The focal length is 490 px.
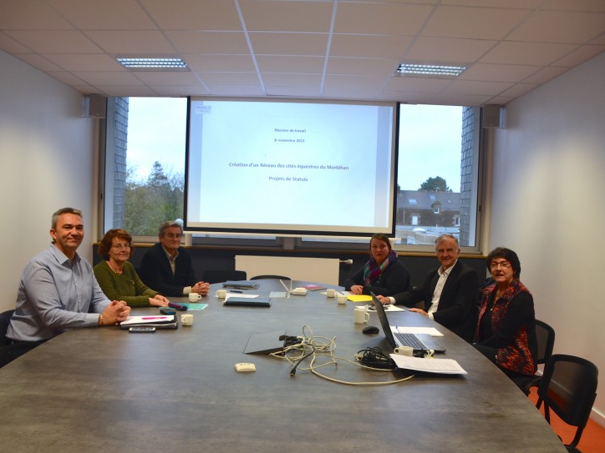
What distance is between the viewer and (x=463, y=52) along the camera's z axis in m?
4.05

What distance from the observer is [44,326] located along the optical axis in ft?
8.64

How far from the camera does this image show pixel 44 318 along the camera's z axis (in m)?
2.56

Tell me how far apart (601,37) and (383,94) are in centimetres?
232

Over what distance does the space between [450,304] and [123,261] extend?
2469 mm

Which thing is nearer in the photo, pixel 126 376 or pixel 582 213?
pixel 126 376

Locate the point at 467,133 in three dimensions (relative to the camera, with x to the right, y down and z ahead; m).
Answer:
(2.15, -1.22, 6.39)

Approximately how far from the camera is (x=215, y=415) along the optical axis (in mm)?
1585

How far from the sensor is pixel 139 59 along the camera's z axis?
4577 mm

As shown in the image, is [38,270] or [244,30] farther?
[244,30]

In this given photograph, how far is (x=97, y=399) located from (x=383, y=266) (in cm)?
324

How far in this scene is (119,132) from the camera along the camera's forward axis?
20.9ft

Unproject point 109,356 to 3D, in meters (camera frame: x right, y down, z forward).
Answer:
(-0.85, 0.58, 2.14)

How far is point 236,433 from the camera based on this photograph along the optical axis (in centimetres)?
146

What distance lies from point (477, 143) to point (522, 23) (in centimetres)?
304

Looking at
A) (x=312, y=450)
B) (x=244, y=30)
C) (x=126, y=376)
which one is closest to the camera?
(x=312, y=450)

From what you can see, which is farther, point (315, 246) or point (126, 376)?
point (315, 246)

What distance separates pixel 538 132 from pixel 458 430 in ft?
13.9

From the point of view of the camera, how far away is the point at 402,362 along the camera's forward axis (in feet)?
6.95

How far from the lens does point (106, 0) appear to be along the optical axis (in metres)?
3.19

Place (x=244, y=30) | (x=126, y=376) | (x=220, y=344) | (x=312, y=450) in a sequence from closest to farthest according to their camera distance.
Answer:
(x=312, y=450)
(x=126, y=376)
(x=220, y=344)
(x=244, y=30)

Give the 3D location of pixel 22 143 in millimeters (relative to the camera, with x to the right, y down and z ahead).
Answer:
(-2665, -786, 4579)

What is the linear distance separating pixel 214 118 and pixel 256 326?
147 inches
